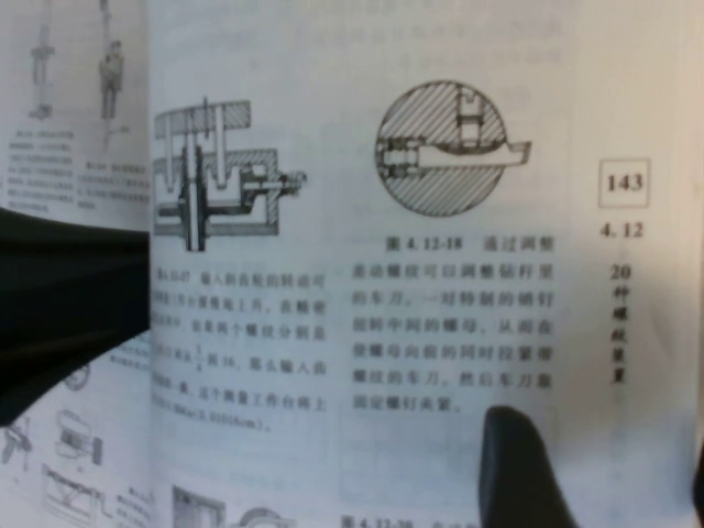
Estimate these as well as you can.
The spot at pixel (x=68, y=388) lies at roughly 225mm from the camera.
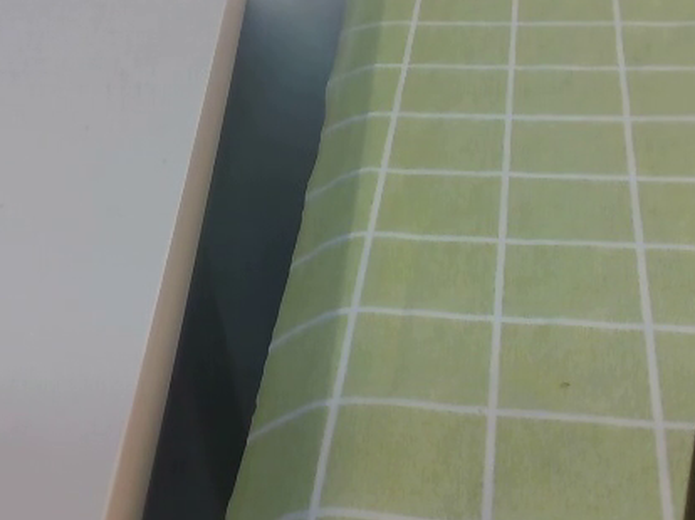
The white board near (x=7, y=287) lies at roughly 371mm from the camera.
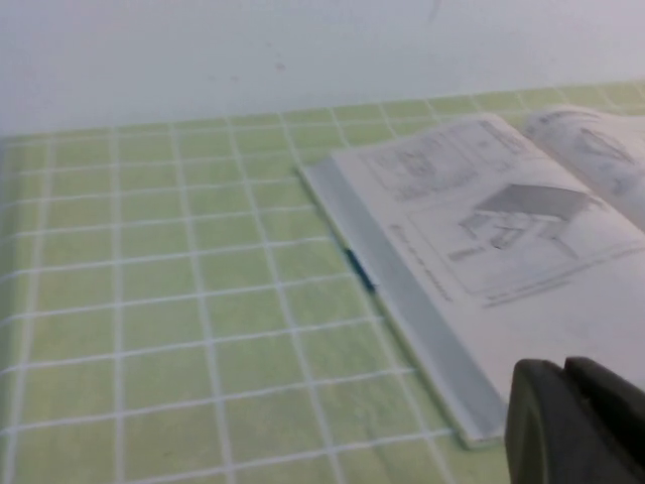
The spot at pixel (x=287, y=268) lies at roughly 392mm from the camera.
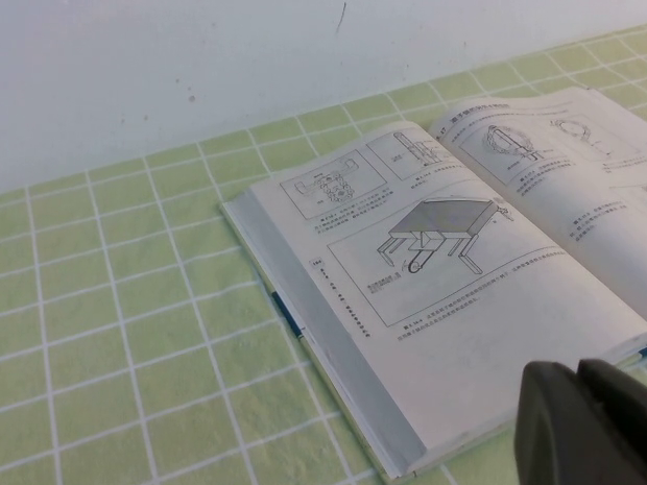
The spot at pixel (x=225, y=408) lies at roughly 369mm from the camera.
